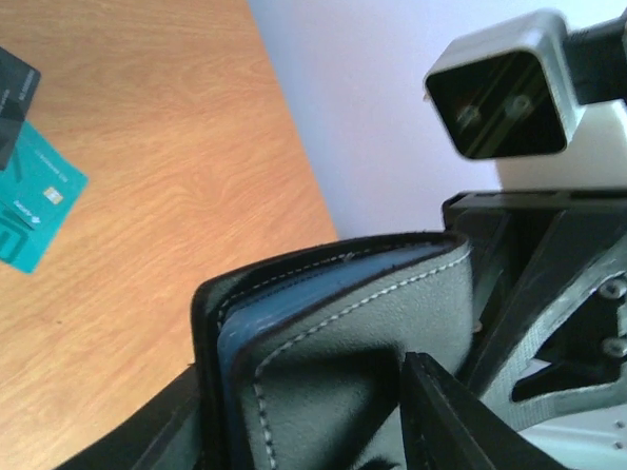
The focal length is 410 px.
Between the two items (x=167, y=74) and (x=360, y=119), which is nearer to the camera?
(x=167, y=74)

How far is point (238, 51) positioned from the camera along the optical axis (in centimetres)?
53.0

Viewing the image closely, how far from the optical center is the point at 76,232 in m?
0.29

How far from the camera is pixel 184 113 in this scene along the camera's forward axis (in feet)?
1.36

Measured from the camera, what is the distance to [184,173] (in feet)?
1.31

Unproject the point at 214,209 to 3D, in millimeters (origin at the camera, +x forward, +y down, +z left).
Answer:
(426, -27, 102)

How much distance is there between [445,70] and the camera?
0.14m

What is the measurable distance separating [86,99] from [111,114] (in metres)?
0.02

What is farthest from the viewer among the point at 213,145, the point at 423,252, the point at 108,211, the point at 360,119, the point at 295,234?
the point at 360,119

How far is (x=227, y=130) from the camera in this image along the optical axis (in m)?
0.47

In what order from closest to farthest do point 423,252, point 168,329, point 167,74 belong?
point 423,252
point 168,329
point 167,74

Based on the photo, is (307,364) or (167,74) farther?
(167,74)

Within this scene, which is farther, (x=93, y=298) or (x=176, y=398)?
(x=93, y=298)

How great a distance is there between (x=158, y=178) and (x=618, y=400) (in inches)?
13.80

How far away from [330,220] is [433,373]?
0.58 m

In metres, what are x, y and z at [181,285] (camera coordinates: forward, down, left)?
(0.366, 0.044, 0.117)

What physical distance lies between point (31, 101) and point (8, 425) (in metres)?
0.21

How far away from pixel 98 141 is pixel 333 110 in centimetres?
39.7

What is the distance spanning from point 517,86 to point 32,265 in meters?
0.29

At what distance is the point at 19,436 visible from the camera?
0.24 meters

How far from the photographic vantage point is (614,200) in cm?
13.8

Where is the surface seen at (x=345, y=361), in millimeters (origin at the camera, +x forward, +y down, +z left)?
(79, 24, -6)

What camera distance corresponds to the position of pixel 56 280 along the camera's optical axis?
0.27 m
